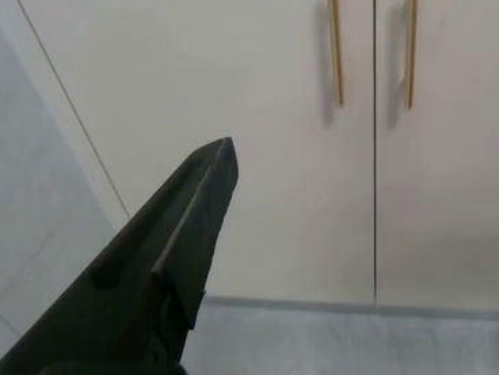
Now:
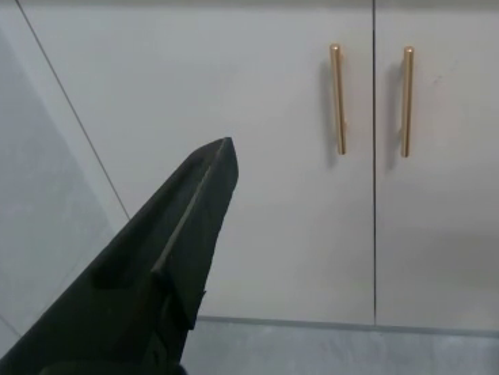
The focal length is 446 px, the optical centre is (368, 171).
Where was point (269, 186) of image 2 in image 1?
[261, 147]
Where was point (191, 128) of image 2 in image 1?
[177, 79]
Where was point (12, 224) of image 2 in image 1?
out of view
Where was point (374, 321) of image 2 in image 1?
[374, 299]
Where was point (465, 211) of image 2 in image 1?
[472, 174]
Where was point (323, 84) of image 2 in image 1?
[319, 26]
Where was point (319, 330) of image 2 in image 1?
[317, 313]
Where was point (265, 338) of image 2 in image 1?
[260, 321]
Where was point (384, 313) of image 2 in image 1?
[385, 291]
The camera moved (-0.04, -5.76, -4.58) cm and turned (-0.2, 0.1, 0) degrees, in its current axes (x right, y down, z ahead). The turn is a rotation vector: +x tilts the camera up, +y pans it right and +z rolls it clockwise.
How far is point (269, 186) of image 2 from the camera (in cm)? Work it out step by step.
Match in image 1: (261, 147)
Lens distortion: small
Without the rotation = (261, 147) rotated by (0.2, -0.1, 0) degrees = (260, 145)
Disparity in y = 145 - 186 = -41 px
Pixels from centre = 145 - 171 = -26 px
Depth = (focal length * move down - pixels from centre * move ahead) / disparity = (446 * (-5.76) - (-26) * (-4.58)) / (-41) = (-2568.96 - 119.08) / (-41) = -2688.04 / (-41) = 65.6 cm
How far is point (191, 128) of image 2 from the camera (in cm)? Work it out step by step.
Match in image 1: (177, 79)
Lens distortion: small
Without the rotation = (177, 79) rotated by (0.2, -0.1, 0) degrees = (176, 77)
Disparity in y = 77 - 128 = -51 px
Pixels from centre = 77 - 171 = -94 px
Depth = (focal length * move down - pixels from centre * move ahead) / disparity = (446 * (-5.76) - (-94) * (-4.58)) / (-51) = (-2568.96 - 430.52) / (-51) = -2999.48 / (-51) = 58.8 cm
